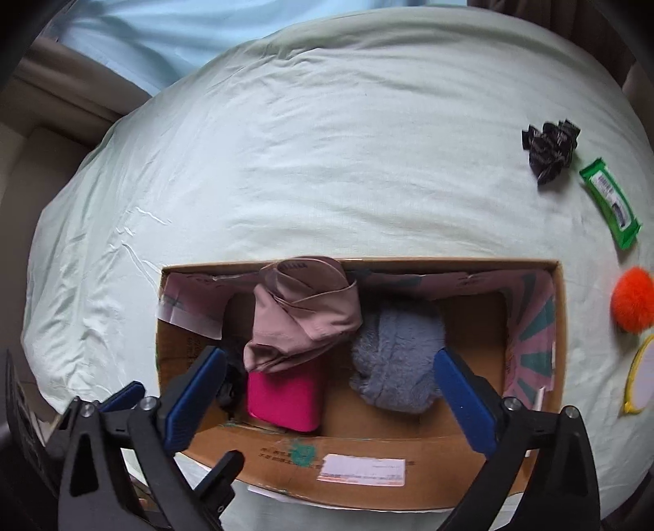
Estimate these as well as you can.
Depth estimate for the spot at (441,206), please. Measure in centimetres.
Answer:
22.5 cm
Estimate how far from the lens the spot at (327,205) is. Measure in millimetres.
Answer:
263 mm
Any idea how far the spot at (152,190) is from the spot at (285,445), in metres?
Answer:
0.479 m
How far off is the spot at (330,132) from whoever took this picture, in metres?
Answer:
0.277 m
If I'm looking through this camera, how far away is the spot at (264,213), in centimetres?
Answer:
28.6 cm
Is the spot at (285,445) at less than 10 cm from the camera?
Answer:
no
